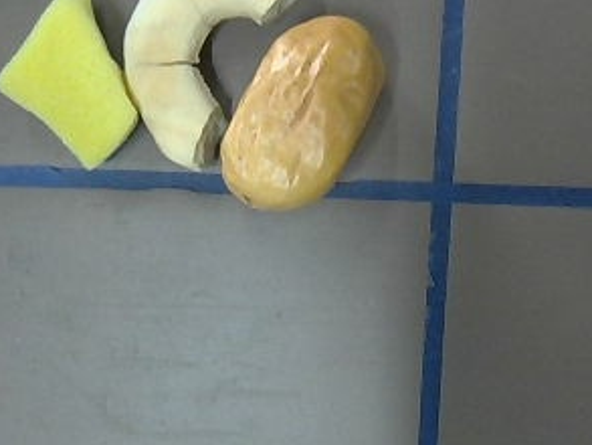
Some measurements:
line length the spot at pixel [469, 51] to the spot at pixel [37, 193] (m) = 0.225
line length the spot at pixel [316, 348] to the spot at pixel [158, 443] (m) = 0.094
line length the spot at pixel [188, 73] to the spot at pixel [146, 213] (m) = 0.072
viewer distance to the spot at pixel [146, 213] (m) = 0.475
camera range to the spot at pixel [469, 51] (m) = 0.461
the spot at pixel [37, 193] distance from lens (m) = 0.480
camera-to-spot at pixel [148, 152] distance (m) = 0.474
